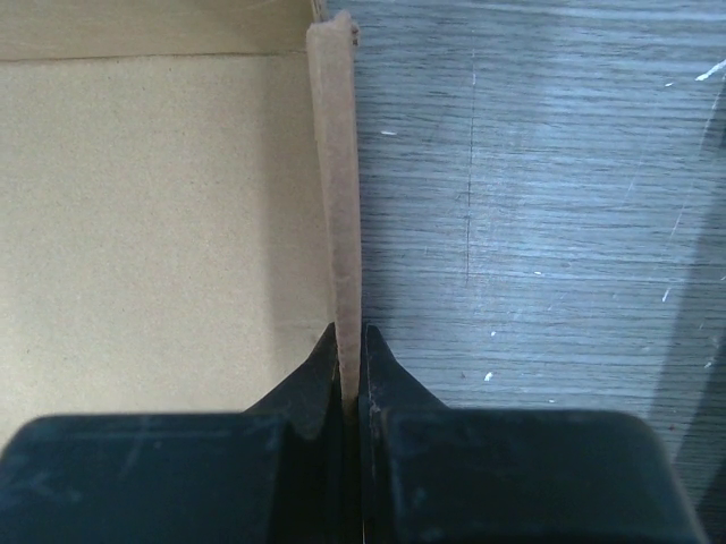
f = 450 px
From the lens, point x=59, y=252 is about 14.2 cm away.
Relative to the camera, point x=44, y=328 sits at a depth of 15.3 cm.
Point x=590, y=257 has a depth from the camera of 14.0 cm.
